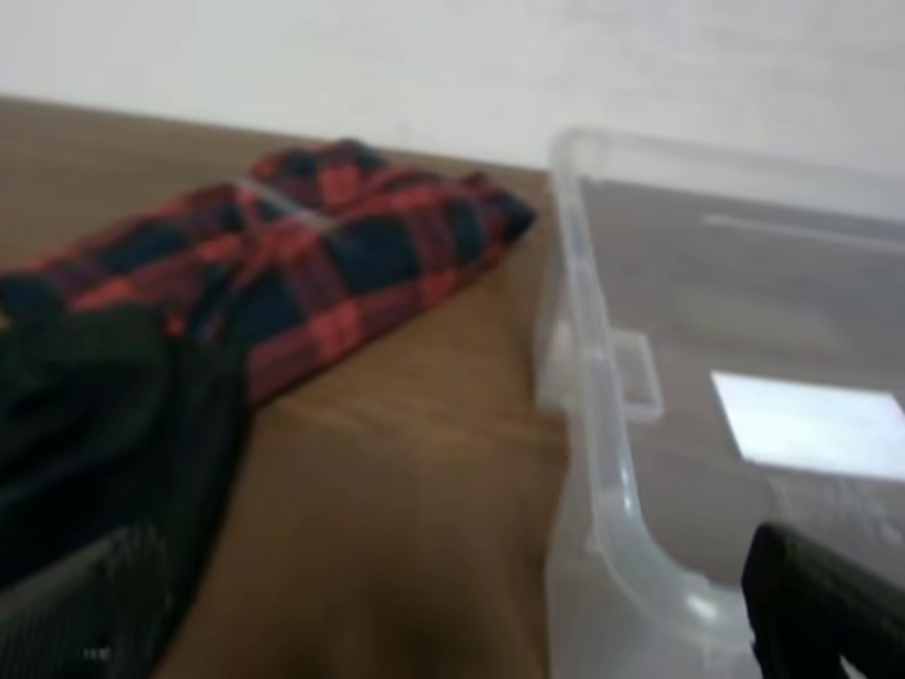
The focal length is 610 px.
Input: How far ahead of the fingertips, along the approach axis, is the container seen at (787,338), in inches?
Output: 11.6 in
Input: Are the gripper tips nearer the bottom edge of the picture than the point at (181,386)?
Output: yes
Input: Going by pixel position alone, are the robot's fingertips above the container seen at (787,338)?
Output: no
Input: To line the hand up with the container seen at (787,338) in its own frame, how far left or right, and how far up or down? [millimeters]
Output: right: 229 mm, down: 105 mm
